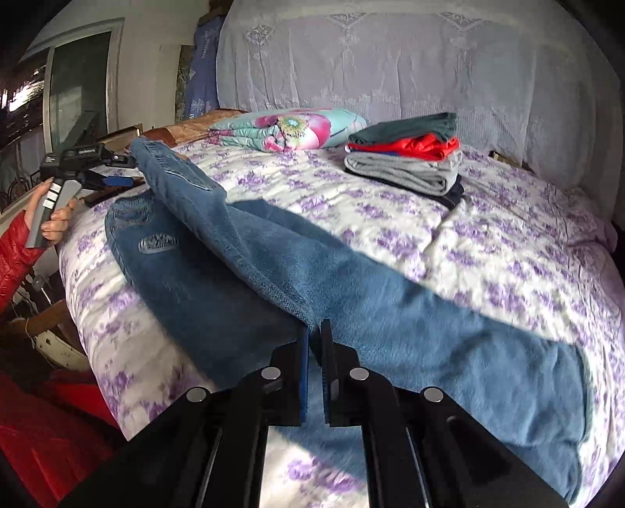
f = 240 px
Q1. Find the depth of the rolled floral quilt. Answer in inches. Return JSON.
A1. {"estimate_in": 21.6}

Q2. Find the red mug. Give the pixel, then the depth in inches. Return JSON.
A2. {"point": null, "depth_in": null}

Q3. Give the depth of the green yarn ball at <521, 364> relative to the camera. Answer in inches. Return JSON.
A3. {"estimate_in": null}

Q4. Give a pixel on a flowered bed, and its distance along the optical axis in inches. Return JSON.
A4. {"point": [488, 242], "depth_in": 12.4}

Q5. 8 inches: is pixel <468, 226> farther than that from the camera? Return JSON.
A5. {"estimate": true}

